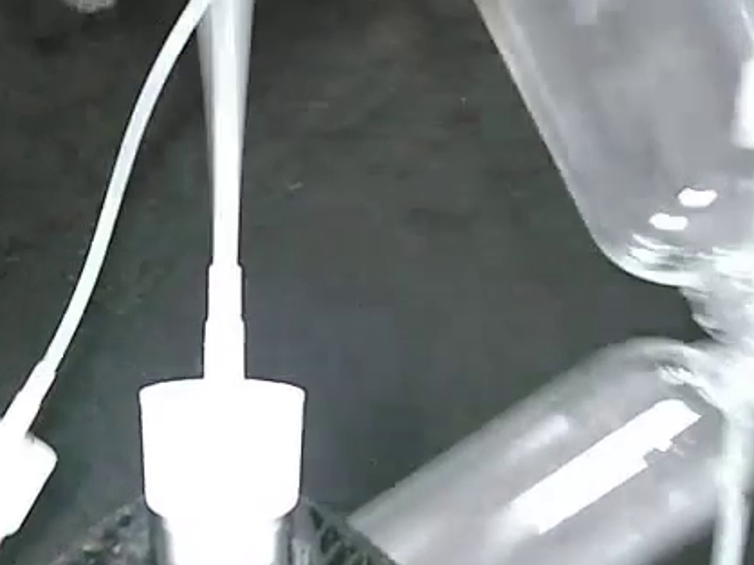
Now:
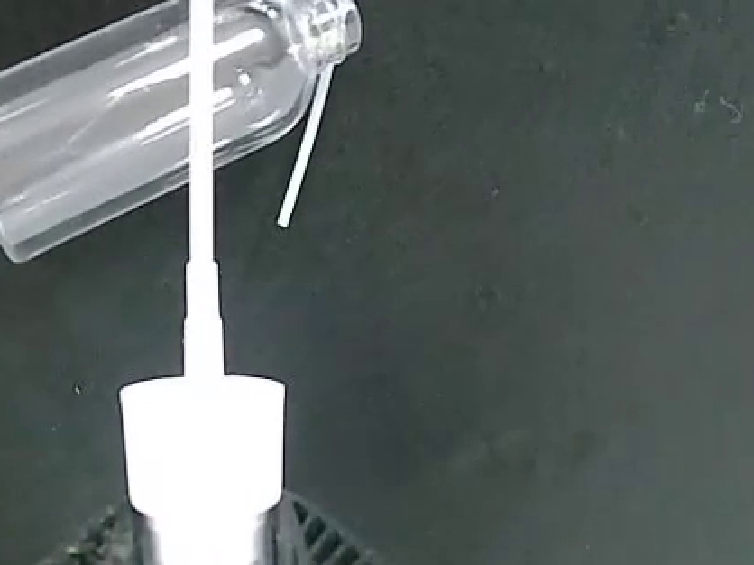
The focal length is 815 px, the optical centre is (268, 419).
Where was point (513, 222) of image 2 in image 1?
out of view
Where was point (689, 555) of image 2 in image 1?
out of view
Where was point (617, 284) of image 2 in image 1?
out of view
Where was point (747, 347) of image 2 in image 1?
out of view
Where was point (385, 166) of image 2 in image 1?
out of view
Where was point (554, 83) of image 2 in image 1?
out of view
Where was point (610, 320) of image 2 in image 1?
out of view
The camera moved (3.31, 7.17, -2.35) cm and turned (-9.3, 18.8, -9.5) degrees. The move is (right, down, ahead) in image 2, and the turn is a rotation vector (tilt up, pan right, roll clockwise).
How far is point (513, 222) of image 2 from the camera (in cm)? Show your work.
In image 1: out of view, so can't triangulate
Depth by eye ≈ 30.5 cm
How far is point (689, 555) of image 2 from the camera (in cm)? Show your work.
In image 1: out of view, so can't triangulate
Depth by eye ≈ 40.3 cm
